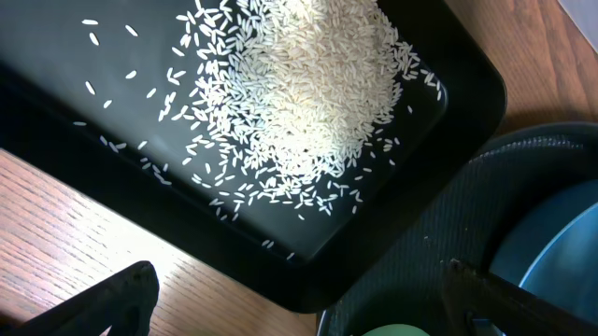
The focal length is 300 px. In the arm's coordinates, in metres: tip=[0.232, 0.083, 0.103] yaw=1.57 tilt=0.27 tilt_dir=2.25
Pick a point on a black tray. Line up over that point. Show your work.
Black tray: at (50, 57)
Spot straight below the gripper: (265, 172)
Gap right in the image ~ -0.110 m
Gap up in the image ~ 0.069 m
Image right, in the arm's axes = (cos(yaw), sin(yaw)) = (cos(1.57), sin(1.57)) = (0.001, 1.000)
Image up, in the arm's axes = (-sin(yaw), cos(yaw)) = (-1.000, 0.001)
Move = gap right * image right + gap up * image up = -0.110 * (0.001, 1.000) + 0.069 * (-1.000, 0.001) = (-0.069, -0.110) m
Goal = tip + move = (0.232, 0.083) + (-0.069, -0.110) = (0.163, -0.027) m
Distance to move = sqrt((-0.069)**2 + (-0.110)**2) = 0.130 m
Lined up before moving (within 0.02 m)? 0.130 >= 0.02, so no
